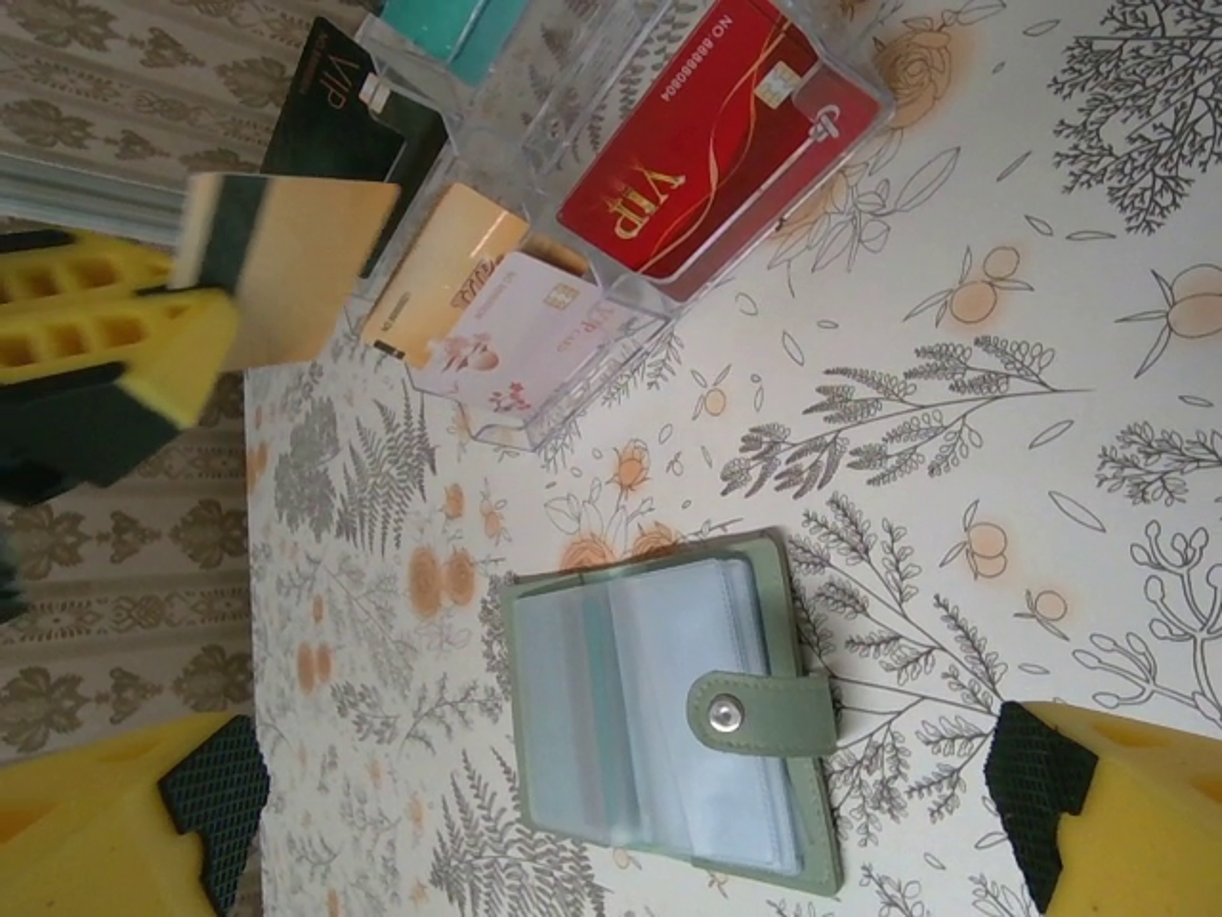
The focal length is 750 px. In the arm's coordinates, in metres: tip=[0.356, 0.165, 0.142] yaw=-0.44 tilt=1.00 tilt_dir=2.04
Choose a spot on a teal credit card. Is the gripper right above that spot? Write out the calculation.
Teal credit card: at (464, 33)
Where the gripper would land: (1042, 637)
Offset right in the image ≈ -0.120 m
Offset up in the image ≈ 0.181 m
Image right, in the arm's axes = (cos(yaw), sin(yaw)) = (cos(-0.44), sin(-0.44)) = (0.905, -0.426)
Image up, in the arm's axes = (-sin(yaw), cos(yaw)) = (0.426, 0.905)
Move = offset right × image right + offset up × image up = -0.120 × (0.905, -0.426) + 0.181 × (0.426, 0.905) = (-0.031, 0.215) m
Goal = tip + move = (0.356, 0.165) + (-0.031, 0.215) = (0.325, 0.380) m
Distance to move = √((-0.031)² + 0.215²) = 0.217 m
Lined up (within 0.02 m)? 0.217 ≥ 0.02, so no
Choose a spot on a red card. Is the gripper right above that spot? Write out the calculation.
Red card: at (697, 163)
Where the gripper would land: (1042, 637)
Offset right in the image ≈ -0.072 m
Offset up in the image ≈ 0.135 m
Image right, in the arm's axes = (cos(yaw), sin(yaw)) = (cos(-0.44), sin(-0.44)) = (0.905, -0.426)
Image up, in the arm's axes = (-sin(yaw), cos(yaw)) = (0.426, 0.905)
Move = offset right × image right + offset up × image up = -0.072 × (0.905, -0.426) + 0.135 × (0.426, 0.905) = (-0.008, 0.153) m
Goal = tip + move = (0.356, 0.165) + (-0.008, 0.153) = (0.348, 0.318) m
Distance to move = √((-0.008)² + 0.153²) = 0.153 m
Lined up (within 0.02 m)? 0.153 ≥ 0.02, so no
